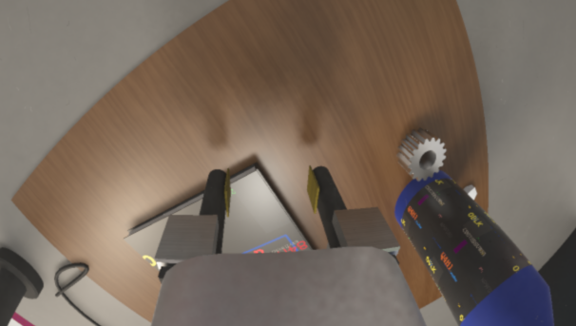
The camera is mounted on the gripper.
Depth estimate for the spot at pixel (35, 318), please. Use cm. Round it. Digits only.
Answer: 30
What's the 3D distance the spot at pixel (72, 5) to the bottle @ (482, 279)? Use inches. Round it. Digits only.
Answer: 12
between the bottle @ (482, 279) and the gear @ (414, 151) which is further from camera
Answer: gear
